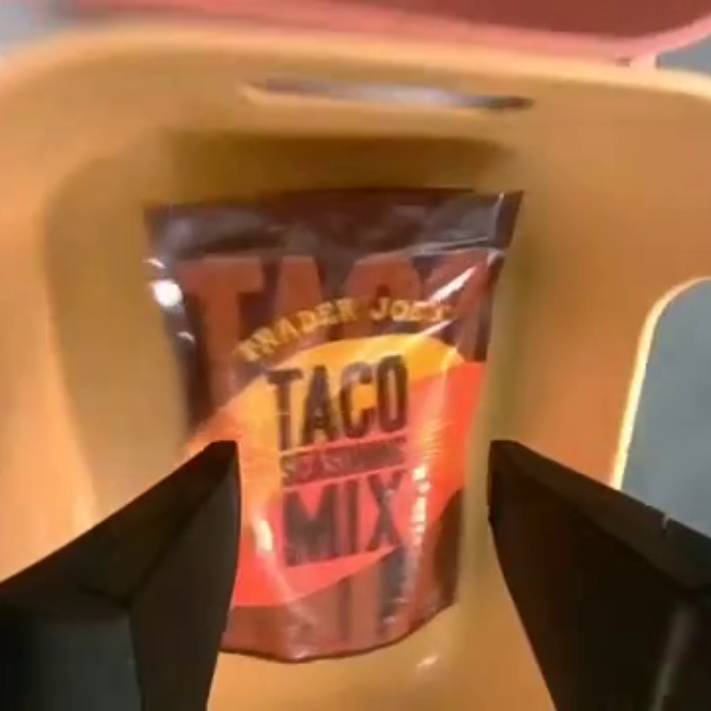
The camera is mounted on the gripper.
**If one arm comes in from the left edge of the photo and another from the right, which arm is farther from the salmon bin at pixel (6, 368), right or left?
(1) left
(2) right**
(2) right

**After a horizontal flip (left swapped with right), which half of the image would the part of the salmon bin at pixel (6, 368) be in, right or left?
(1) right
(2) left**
(1) right

